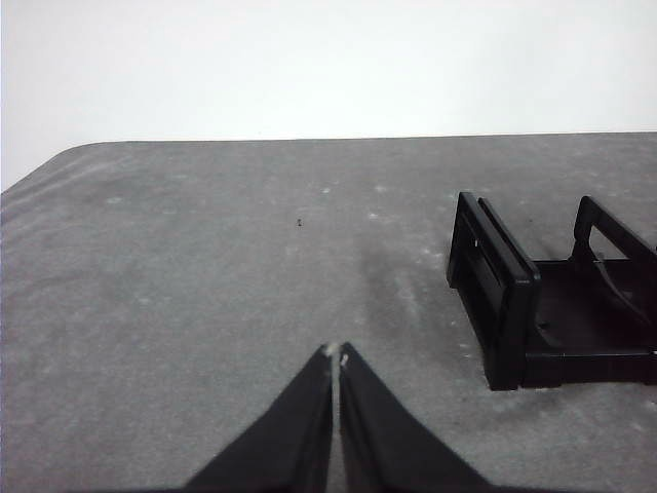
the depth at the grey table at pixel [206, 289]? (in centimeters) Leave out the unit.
37.5
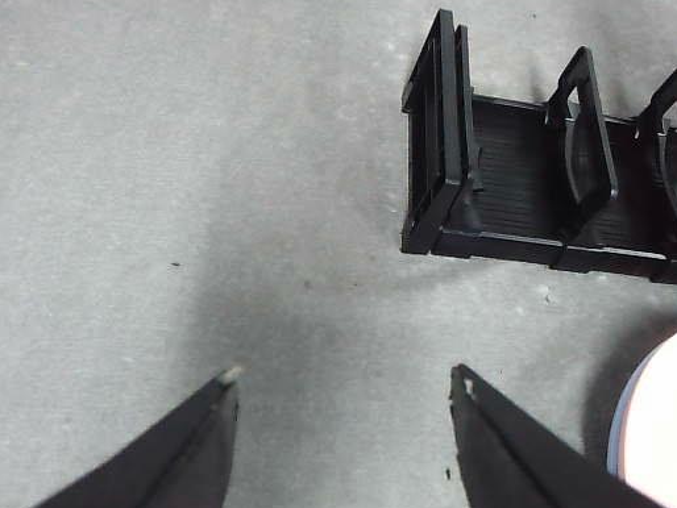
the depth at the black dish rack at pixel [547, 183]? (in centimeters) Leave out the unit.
39.0
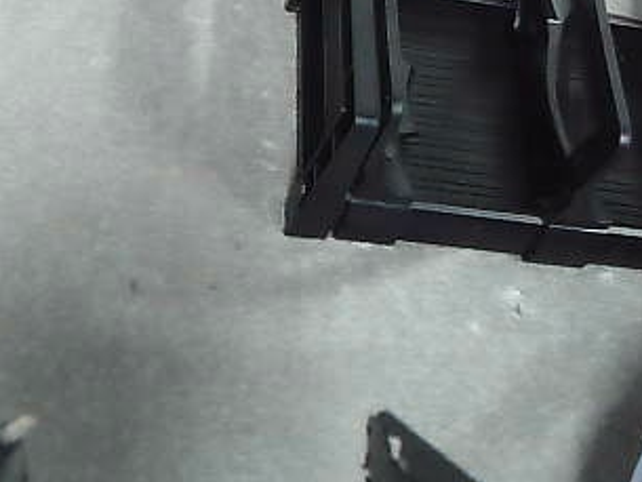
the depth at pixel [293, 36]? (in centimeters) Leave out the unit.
40.0
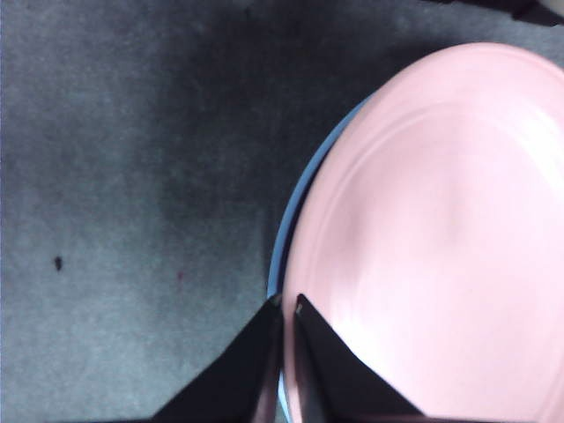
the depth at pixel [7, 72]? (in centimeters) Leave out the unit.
14.3
